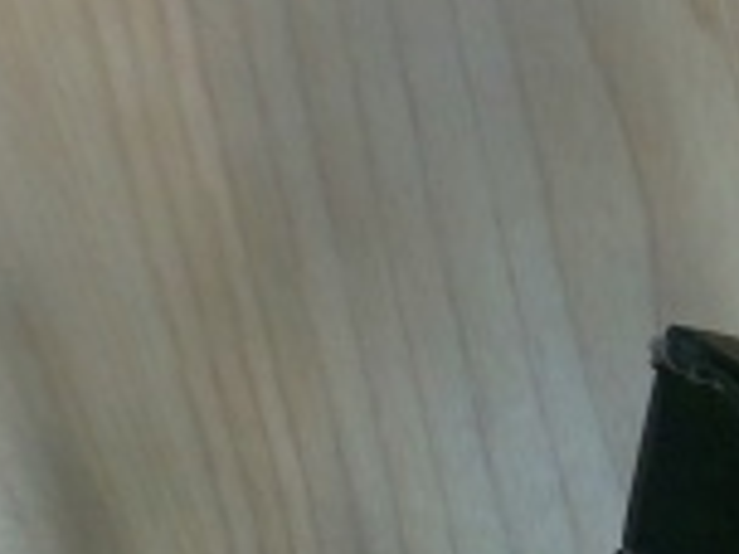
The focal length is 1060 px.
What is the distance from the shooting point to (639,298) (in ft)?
0.524

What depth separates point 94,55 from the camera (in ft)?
0.451

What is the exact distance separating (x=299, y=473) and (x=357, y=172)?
0.137 feet

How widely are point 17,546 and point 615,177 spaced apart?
0.096 m

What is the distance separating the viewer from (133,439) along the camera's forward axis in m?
0.139

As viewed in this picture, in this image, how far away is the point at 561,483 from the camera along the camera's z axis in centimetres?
15.7

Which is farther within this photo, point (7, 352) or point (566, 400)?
point (566, 400)

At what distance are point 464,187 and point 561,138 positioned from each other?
1.5cm

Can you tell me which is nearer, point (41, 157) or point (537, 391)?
point (41, 157)

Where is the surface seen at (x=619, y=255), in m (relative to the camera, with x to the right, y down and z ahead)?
(0.033, -0.003, 0.159)

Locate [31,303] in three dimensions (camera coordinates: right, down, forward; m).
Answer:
(-0.045, 0.003, 0.135)

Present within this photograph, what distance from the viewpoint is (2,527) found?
0.439 ft

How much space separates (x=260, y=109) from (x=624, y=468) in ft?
0.236

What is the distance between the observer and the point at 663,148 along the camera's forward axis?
160 millimetres

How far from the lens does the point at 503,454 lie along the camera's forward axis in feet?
0.506

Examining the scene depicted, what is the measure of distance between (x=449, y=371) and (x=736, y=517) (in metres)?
0.064

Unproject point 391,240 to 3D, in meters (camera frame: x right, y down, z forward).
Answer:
(0.002, -0.005, 0.149)

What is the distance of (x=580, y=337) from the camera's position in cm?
15.7

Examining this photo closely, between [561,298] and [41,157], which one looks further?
[561,298]

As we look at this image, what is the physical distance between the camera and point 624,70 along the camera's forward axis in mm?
159
